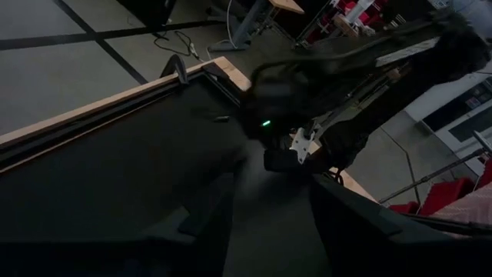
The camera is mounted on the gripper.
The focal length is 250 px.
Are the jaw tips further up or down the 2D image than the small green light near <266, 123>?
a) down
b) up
a) down
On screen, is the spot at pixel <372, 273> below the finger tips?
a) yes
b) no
a) yes
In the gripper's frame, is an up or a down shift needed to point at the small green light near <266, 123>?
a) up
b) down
b) down
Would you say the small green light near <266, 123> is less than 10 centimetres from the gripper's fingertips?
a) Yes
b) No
b) No
